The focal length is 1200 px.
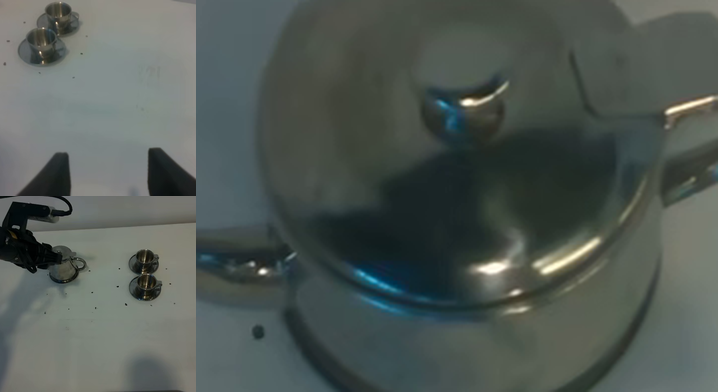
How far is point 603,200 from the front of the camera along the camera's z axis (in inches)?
8.74

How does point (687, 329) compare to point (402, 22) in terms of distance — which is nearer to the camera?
point (402, 22)

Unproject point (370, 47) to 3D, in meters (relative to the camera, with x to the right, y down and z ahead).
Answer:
(-0.015, -0.026, 0.220)

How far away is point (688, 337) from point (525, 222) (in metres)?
0.10

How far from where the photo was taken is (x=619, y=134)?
0.22m

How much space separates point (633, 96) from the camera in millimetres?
222

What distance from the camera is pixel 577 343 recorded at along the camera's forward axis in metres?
0.26

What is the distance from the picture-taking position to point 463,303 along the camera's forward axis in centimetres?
21.7

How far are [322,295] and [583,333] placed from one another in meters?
0.06

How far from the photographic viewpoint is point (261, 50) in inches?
13.33

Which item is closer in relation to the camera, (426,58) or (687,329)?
(426,58)

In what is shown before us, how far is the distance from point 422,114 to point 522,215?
0.99 inches

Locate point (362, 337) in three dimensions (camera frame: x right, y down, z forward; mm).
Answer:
(-19, 28, 244)

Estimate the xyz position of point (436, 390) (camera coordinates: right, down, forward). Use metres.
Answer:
(-0.005, 0.044, 0.269)

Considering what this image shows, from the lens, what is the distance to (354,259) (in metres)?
0.22

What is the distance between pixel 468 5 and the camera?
0.722 feet

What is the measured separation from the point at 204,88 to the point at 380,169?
0.433 feet

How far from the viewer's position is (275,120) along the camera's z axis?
0.23 metres

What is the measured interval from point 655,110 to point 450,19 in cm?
4.1

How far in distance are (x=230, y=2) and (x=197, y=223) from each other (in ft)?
0.21
